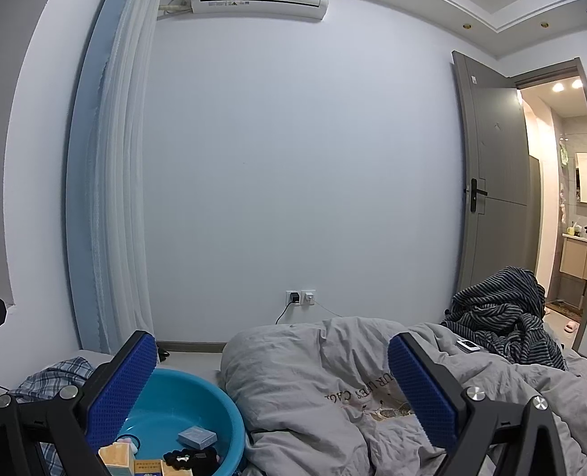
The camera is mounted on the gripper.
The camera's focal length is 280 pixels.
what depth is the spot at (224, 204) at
Around 56.6 in.
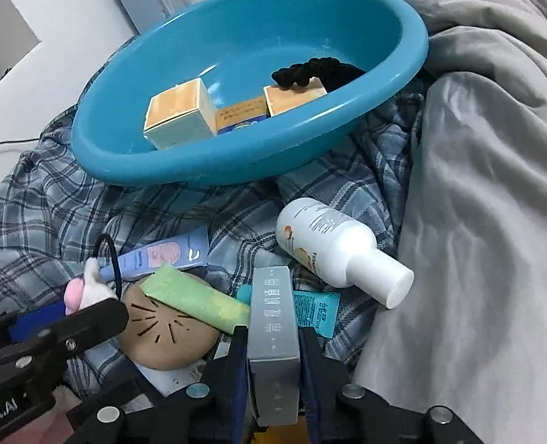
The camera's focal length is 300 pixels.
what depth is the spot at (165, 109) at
Around 9.9 in.
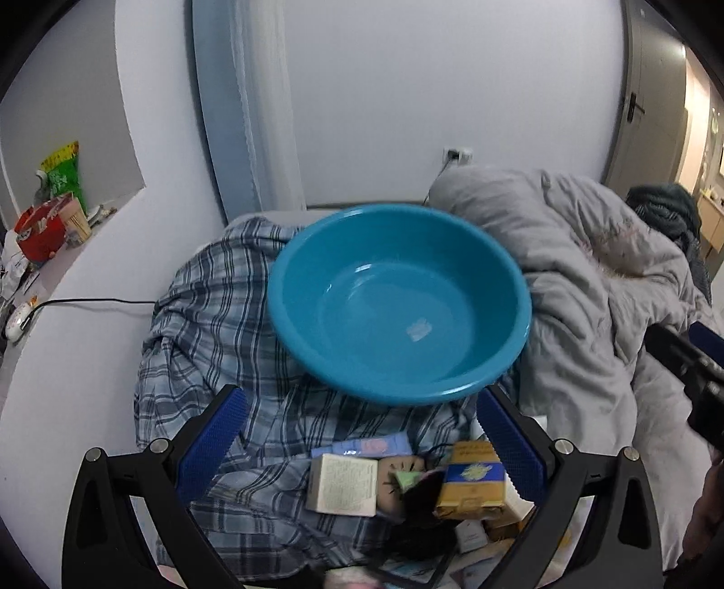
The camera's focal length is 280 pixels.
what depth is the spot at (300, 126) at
Around 44.7 in.
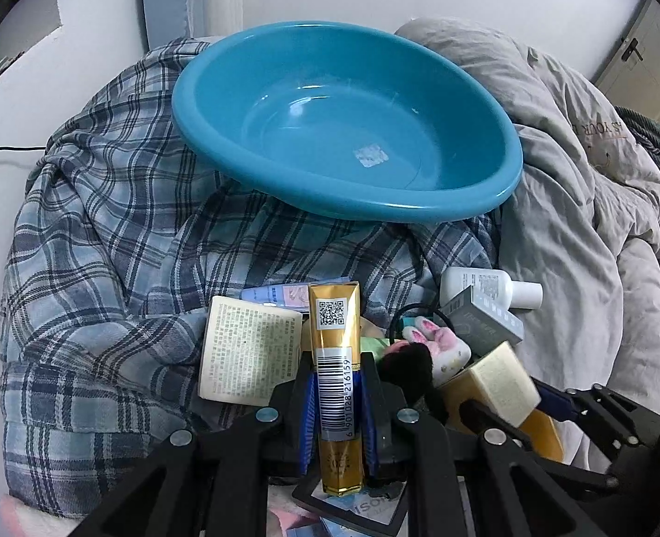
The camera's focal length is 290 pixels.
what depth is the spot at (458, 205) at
Around 6.7 in.
